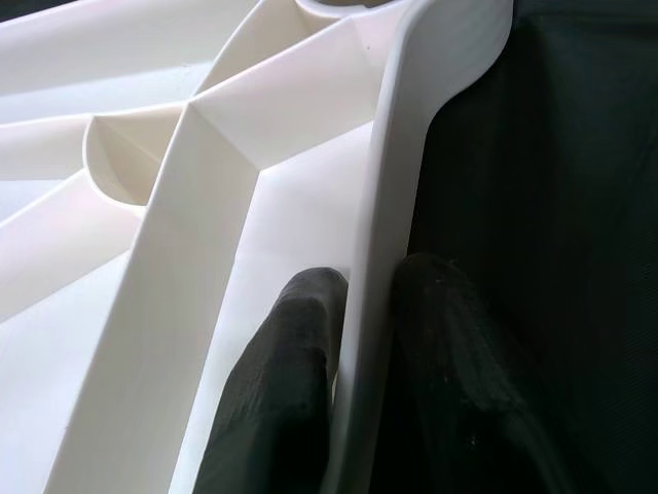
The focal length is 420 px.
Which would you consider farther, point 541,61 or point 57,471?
point 541,61

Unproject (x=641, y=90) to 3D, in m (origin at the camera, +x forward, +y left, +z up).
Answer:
(0.103, -0.077, 0.039)

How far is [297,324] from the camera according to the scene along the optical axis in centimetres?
7.1

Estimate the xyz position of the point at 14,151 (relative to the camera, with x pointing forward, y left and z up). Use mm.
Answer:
(162, 125, 38)

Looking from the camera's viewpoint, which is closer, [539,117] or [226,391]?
[226,391]

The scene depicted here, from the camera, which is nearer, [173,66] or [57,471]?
[57,471]

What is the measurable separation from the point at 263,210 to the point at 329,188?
0.084ft

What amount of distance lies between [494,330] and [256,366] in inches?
1.45

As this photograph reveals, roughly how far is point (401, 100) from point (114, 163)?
0.10 meters

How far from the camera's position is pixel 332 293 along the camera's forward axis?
0.08 metres

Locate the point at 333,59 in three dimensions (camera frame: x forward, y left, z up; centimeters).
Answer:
(11.0, 0.0, 5.0)

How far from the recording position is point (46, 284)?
161 mm

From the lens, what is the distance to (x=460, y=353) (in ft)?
0.20

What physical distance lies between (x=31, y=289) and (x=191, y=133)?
0.10m

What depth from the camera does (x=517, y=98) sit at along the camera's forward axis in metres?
0.12

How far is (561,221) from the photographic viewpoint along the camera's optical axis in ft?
0.32

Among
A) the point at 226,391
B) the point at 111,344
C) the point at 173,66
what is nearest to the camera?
the point at 226,391

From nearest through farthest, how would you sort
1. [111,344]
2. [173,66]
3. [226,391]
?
1. [226,391]
2. [111,344]
3. [173,66]

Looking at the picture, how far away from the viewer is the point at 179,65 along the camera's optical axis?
185 millimetres

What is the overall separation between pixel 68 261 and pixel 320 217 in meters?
0.10

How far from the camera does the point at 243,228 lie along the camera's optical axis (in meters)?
0.14

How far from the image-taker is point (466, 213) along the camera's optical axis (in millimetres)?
110
